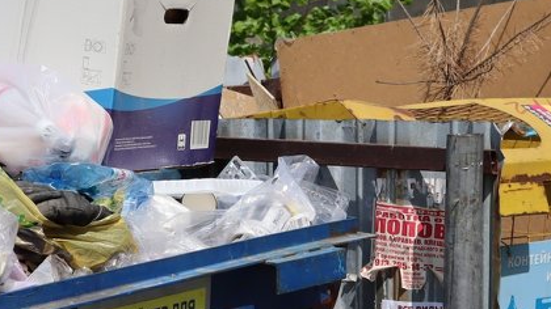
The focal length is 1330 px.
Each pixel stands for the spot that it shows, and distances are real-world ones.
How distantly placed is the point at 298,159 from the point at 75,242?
2.85 feet

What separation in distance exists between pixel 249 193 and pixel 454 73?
8.37 ft

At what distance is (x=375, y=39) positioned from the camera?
5.82 metres

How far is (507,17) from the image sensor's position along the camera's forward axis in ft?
18.7

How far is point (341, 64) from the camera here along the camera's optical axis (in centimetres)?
587

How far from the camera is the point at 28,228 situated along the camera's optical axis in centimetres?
242

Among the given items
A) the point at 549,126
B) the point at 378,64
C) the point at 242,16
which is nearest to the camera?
the point at 549,126

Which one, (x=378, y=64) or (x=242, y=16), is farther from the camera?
(x=242, y=16)

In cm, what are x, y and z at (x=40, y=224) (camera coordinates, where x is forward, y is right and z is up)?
(245, -44, -13)

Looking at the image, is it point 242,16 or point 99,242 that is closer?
point 99,242

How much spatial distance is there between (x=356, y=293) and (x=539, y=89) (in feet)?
8.73

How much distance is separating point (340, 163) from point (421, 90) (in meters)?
2.44

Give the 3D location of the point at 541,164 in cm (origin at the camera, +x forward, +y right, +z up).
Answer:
(368, 72, -3)

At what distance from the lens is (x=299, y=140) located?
3327mm

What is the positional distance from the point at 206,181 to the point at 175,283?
63cm

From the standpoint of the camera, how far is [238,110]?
17.9 ft

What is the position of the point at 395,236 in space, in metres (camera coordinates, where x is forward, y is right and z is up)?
(3.14, 0.28, -0.19)

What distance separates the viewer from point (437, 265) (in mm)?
3118

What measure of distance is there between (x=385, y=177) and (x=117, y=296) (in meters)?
1.00

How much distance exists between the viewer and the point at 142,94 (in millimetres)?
3276

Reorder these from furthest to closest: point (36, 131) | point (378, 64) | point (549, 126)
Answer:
point (378, 64) > point (549, 126) > point (36, 131)

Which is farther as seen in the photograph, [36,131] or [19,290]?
[36,131]

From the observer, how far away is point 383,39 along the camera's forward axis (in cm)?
582
